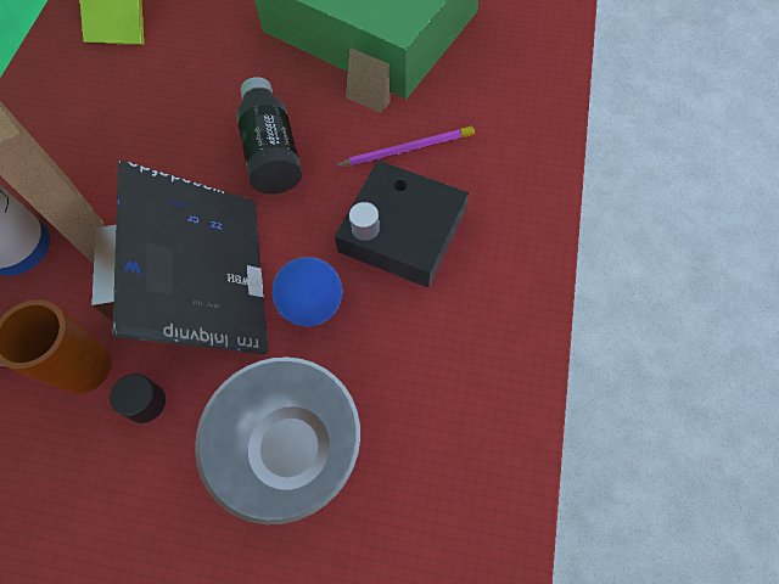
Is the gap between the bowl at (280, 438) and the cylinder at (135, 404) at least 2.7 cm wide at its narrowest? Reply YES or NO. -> YES
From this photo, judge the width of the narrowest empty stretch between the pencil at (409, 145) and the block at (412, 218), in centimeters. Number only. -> 1.9
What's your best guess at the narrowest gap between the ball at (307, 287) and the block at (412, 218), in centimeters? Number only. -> 2.7
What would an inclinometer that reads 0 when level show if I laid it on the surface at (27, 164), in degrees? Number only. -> 90
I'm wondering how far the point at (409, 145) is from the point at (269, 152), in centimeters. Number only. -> 13.5
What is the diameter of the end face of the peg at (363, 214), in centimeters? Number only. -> 2.4
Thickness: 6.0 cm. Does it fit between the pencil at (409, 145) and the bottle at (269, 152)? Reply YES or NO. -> NO
